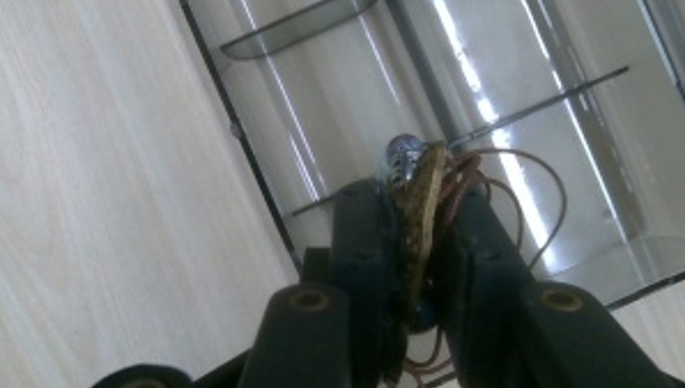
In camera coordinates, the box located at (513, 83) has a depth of 18 centimetres.
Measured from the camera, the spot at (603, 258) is 18 centimetres away.
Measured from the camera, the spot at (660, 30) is 18 centimetres away.
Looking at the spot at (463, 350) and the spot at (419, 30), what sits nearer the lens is the spot at (463, 350).
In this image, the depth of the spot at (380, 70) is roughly 18 centimetres.
